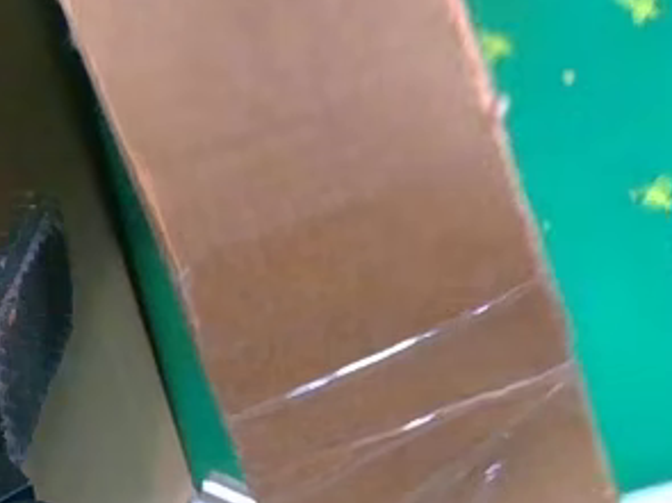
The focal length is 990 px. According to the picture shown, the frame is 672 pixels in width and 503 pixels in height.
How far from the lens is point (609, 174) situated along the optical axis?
40.2 cm

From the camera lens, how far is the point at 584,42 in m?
0.382

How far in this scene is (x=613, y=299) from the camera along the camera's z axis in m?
0.421

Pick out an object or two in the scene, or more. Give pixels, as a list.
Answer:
- cardboard box (310, 146)

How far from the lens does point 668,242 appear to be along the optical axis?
41.4 cm

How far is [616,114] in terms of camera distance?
39.4cm

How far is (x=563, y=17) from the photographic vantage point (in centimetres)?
37.8

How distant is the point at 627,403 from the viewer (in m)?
0.440

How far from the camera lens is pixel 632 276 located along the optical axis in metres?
0.418
